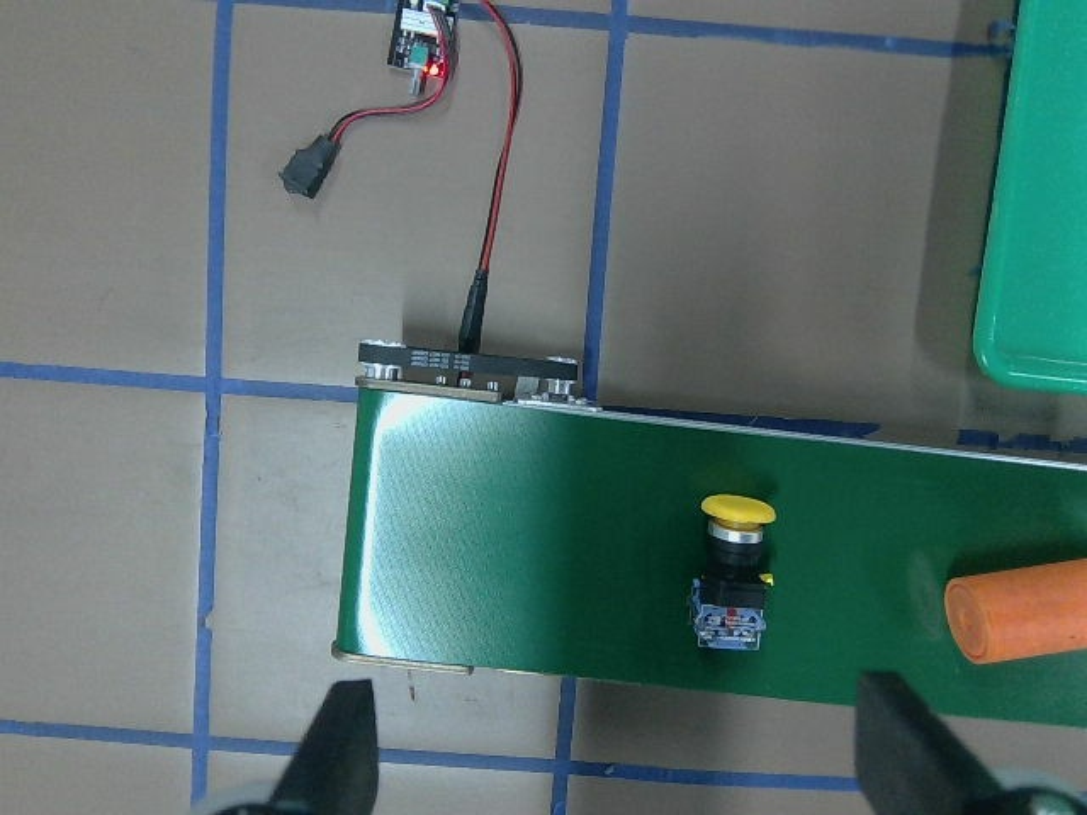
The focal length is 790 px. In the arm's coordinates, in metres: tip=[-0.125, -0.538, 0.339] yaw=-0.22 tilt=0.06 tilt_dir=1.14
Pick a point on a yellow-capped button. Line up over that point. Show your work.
Yellow-capped button: at (734, 510)
Where the gripper would land: (568, 488)
Offset right in the image ≈ 0.089 m
Offset up in the image ≈ -0.012 m
Image right, in the arm's axes = (cos(yaw), sin(yaw)) = (cos(-0.22), sin(-0.22)) = (0.976, -0.218)
Image up, in the arm's axes = (-sin(yaw), cos(yaw)) = (0.218, 0.976)
Move = offset right × image right + offset up × image up = 0.089 × (0.976, -0.218) + (-0.012) × (0.218, 0.976) = (0.084, -0.031) m
Goal = tip + move = (-0.125, -0.538) + (0.084, -0.031) = (-0.041, -0.569) m
Distance to move = √(0.084² + (-0.031)²) = 0.090 m
Lined up before the move (within 0.02 m)? 0.090 ≥ 0.02, so no
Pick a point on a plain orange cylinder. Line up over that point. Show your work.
Plain orange cylinder: at (1016, 612)
Where the gripper would land: (568, 488)
Offset right in the image ≈ 0.234 m
Offset up in the image ≈ -0.067 m
Image right, in the arm's axes = (cos(yaw), sin(yaw)) = (cos(-0.22), sin(-0.22)) = (0.976, -0.218)
Image up, in the arm's axes = (-sin(yaw), cos(yaw)) = (0.218, 0.976)
Move = offset right × image right + offset up × image up = 0.234 × (0.976, -0.218) + (-0.067) × (0.218, 0.976) = (0.214, -0.116) m
Goal = tip + move = (-0.125, -0.538) + (0.214, -0.116) = (0.089, -0.654) m
Distance to move = √(0.214² + (-0.116)²) = 0.243 m
Lined up before the move (within 0.02 m)? 0.243 ≥ 0.02, so no
